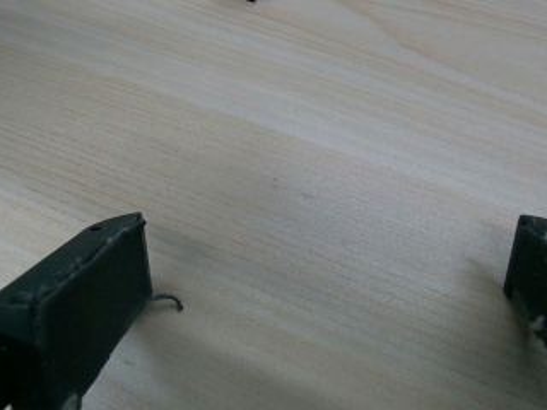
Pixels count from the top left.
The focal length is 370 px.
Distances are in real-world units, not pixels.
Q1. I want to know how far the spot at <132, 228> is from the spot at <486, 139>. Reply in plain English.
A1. Straight line: 4.4 in.

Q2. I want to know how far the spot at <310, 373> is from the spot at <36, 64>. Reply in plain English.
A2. Straight line: 5.7 in.

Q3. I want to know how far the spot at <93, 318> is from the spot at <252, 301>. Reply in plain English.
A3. Straight line: 1.7 in.

